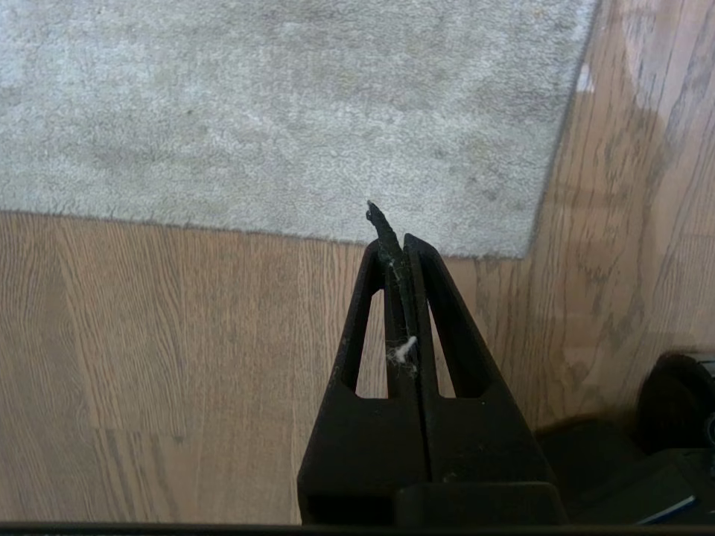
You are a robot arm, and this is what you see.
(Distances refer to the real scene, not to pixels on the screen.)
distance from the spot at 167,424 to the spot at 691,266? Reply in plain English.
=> Estimated: 62.5 cm.
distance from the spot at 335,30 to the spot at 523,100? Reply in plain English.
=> Estimated: 17.3 cm.
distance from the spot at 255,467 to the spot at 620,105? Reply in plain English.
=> Estimated: 58.1 cm.
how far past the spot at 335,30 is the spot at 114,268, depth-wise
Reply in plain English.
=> My estimate is 10.7 cm.
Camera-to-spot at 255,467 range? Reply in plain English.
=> I'd say 62.5 cm.
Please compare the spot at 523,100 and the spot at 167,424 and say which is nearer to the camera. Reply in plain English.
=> That's the spot at 523,100.
